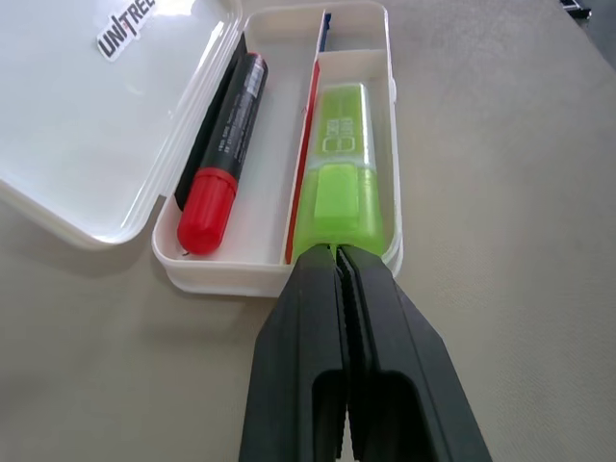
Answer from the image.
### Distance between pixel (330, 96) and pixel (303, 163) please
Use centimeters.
4.2

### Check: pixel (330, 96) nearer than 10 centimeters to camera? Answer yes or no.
No

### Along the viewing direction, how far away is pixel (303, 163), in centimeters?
14.9

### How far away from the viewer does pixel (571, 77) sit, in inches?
7.5

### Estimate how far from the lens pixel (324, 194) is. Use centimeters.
11.9

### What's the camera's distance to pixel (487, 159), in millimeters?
163

